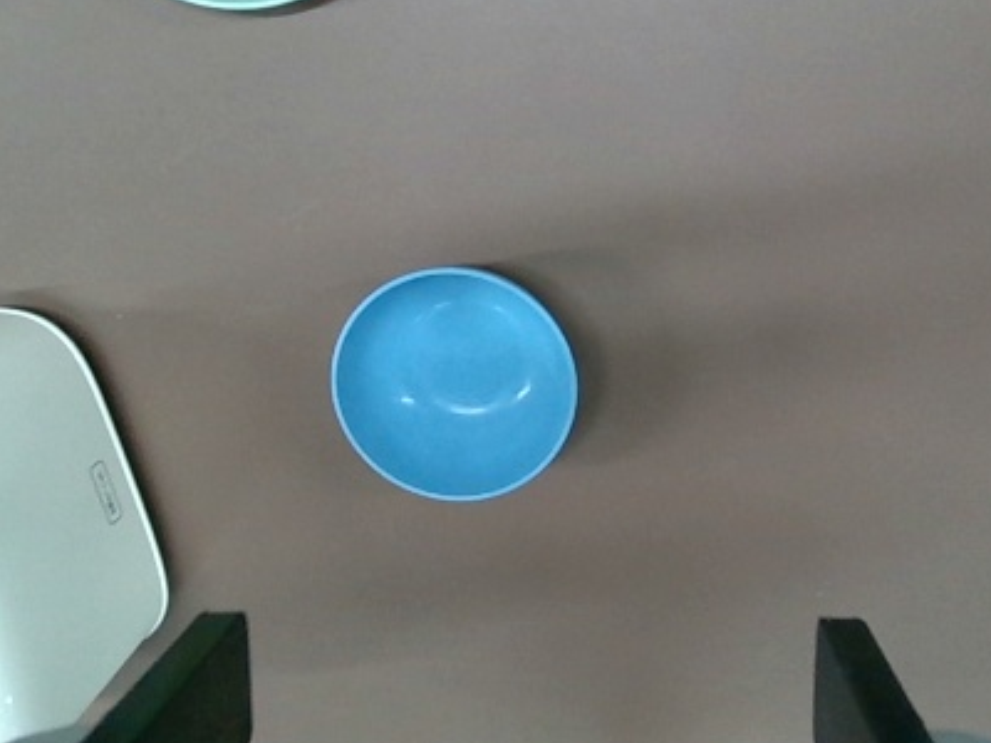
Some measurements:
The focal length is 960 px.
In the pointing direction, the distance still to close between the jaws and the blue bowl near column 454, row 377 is 40.4 cm.
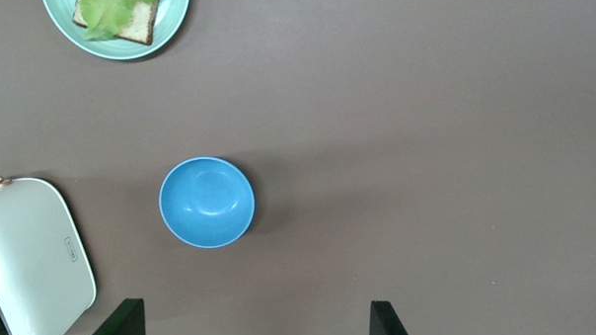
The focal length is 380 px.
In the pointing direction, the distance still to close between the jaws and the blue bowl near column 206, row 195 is 41.9 cm.
